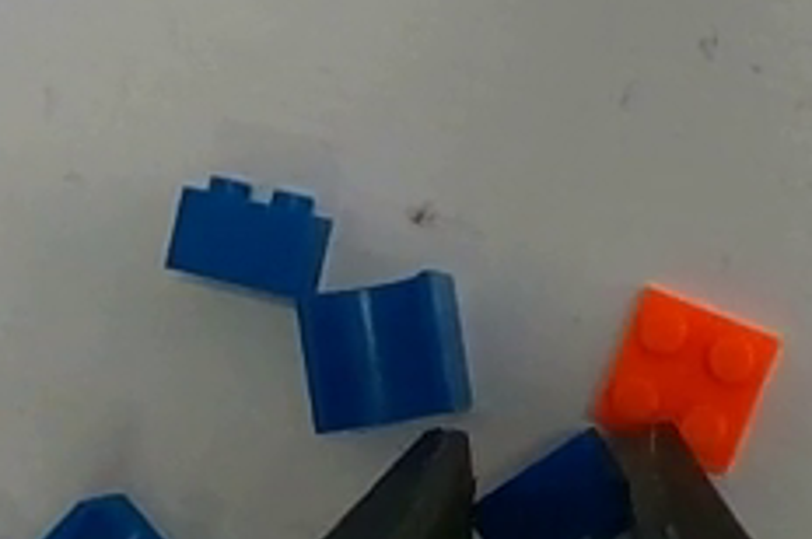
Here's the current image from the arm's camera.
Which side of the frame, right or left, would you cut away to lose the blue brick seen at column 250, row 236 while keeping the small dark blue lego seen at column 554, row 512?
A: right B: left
B
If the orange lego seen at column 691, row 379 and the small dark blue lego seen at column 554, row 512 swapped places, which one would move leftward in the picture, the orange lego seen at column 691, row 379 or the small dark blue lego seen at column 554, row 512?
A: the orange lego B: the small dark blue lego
A
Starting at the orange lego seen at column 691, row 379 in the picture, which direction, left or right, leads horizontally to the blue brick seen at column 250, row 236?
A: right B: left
B
